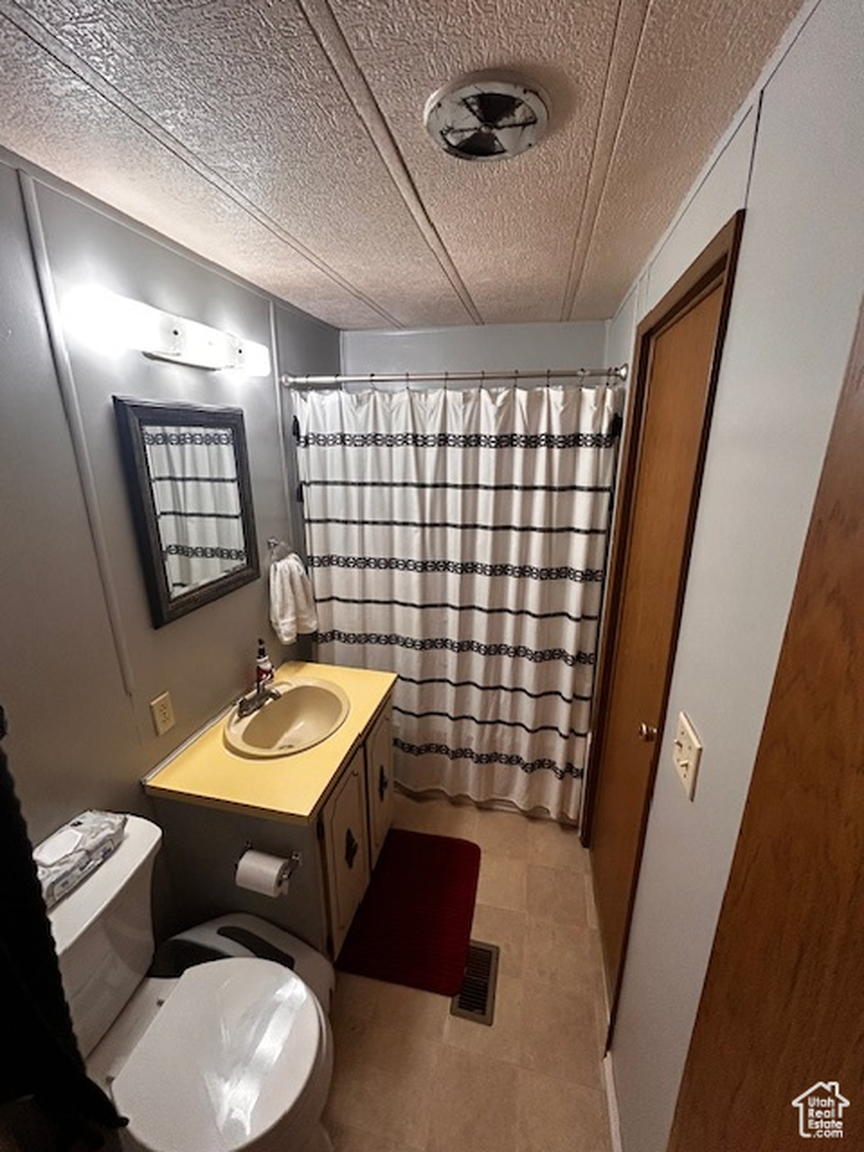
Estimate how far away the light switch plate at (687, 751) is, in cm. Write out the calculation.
Endpoints: (679, 712), (693, 800)
Real size ~ 17.9 cm
Size in pixels = sqrt((693 - 679)**2 + (800 - 712)**2) = 89 px
Focal length ~ 460 px
Distance from the camera = focal length * real size / size in pixels = 460 * 17.9 / 89 = 92.5 cm
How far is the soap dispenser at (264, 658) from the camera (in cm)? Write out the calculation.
Endpoints: (262, 638), (261, 684)
Real size ~ 18.0 cm
Size in pixels = sqrt((262 - 261)**2 + (684 - 638)**2) = 46 px
Distance from the camera = focal length * real size / size in pixels = 460 * 18.0 / 46 = 180.0 cm
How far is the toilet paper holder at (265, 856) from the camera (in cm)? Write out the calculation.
Endpoints: (239, 858), (299, 864)
Real size ~ 18.6 cm
Size in pixels = sqrt((299 - 239)**2 + (864 - 858)**2) = 60 px
Distance from the camera = focal length * real size / size in pixels = 460 * 18.6 / 60 = 142.6 cm
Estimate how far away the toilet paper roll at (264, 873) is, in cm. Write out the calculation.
Endpoints: (236, 867), (289, 881)
Real size ~ 16.3 cm
Size in pixels = sqrt((289 - 236)**2 + (881 - 867)**2) = 55 px
Distance from the camera = focal length * real size / size in pixels = 460 * 16.3 / 55 = 136.3 cm
